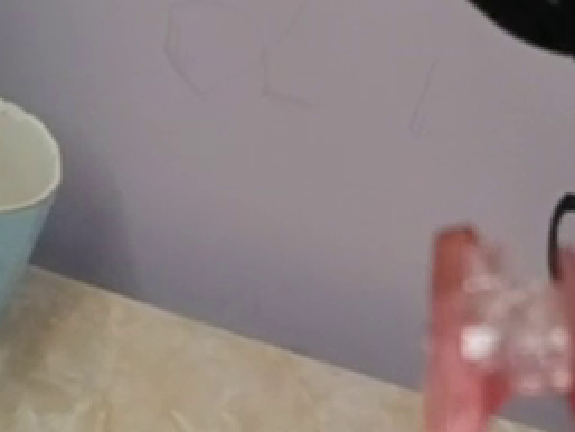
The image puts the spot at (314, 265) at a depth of 68.9 centimetres.
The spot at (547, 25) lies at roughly 19.6 centimetres from the camera.
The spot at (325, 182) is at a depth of 65.4 centimetres.
